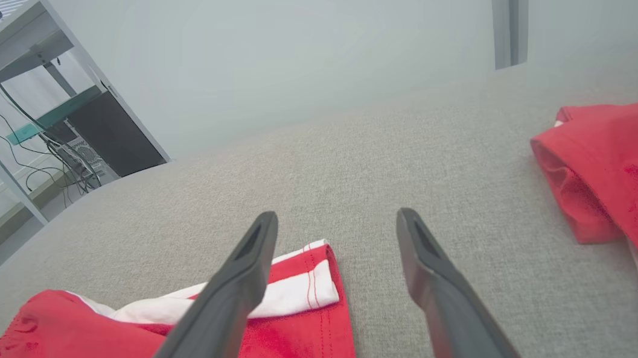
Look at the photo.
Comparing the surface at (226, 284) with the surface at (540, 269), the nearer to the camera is the surface at (226, 284).
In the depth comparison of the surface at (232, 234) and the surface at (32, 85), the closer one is the surface at (232, 234).
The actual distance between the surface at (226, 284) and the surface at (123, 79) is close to 39.0 inches.
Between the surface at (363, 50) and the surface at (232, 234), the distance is 22.0 inches.
